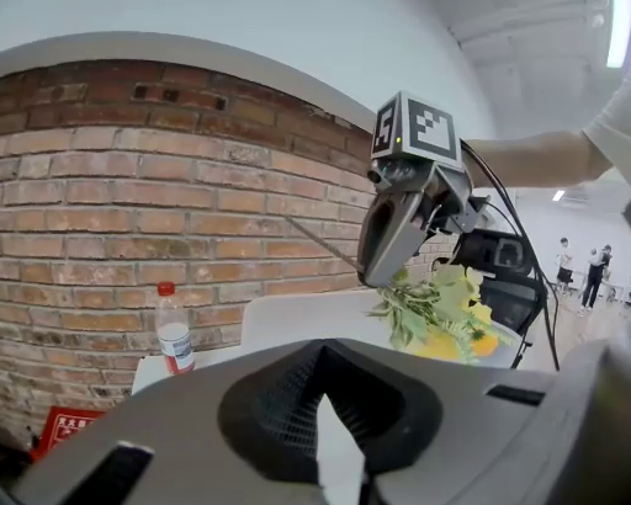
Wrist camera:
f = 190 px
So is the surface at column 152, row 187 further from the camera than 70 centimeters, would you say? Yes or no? No.
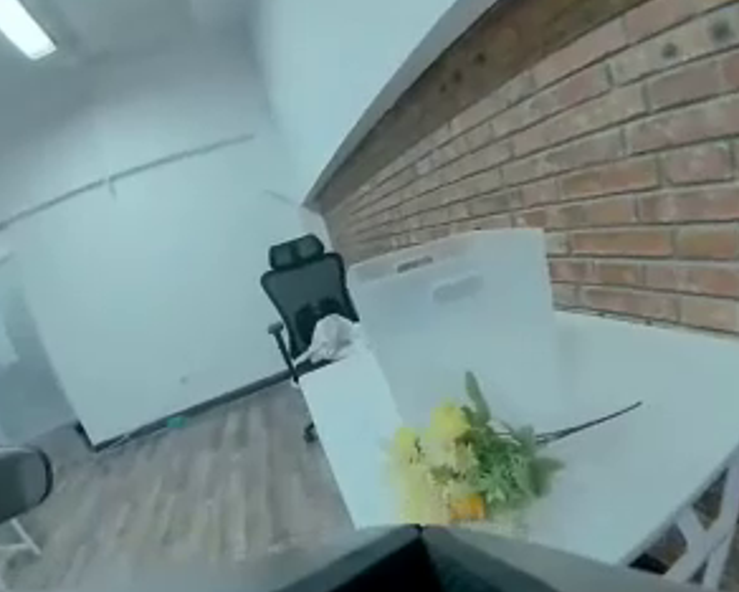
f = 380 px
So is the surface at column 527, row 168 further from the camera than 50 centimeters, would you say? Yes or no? Yes.
